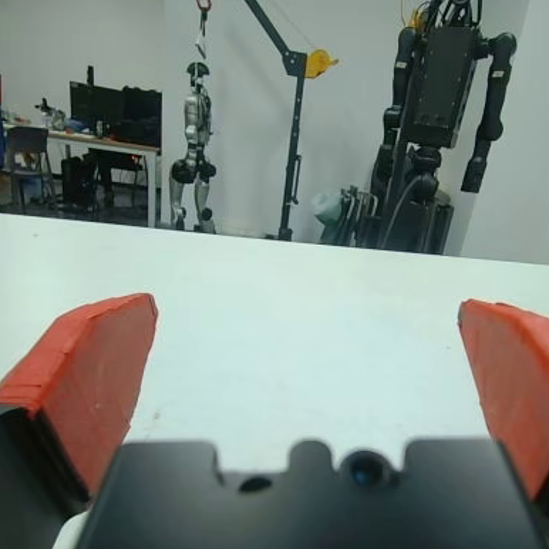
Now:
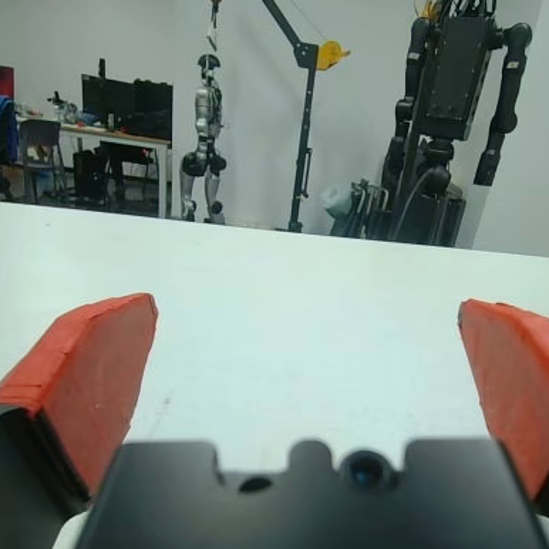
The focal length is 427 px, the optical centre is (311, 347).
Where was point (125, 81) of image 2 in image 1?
[114, 88]
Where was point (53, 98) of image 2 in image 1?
[41, 105]
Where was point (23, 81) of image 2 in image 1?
[10, 88]
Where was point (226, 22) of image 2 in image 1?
[215, 30]
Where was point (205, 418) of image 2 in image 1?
[199, 428]
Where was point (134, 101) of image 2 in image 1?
[123, 108]
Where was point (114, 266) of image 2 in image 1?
[105, 275]
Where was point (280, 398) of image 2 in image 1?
[274, 407]
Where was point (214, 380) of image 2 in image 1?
[207, 389]
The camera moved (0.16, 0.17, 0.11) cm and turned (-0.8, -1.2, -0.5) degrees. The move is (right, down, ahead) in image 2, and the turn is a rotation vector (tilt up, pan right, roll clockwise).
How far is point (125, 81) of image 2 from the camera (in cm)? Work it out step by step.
Match in image 1: (114, 88)
Lens distortion: small
Without the rotation = (114, 88) rotated by (0.8, 1.2, 0.5) degrees = (125, 81)
Parallax in x = 125 - 125 = 0 px, too small to triangulate
Depth ≈ 310.6 cm
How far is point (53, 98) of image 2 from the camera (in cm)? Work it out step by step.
Match in image 1: (41, 105)
Lens distortion: small
Without the rotation = (41, 105) rotated by (0.8, 1.2, 0.5) degrees = (53, 98)
Parallax in x = 53 - 53 = 0 px, too small to triangulate
Depth ≈ 312.9 cm
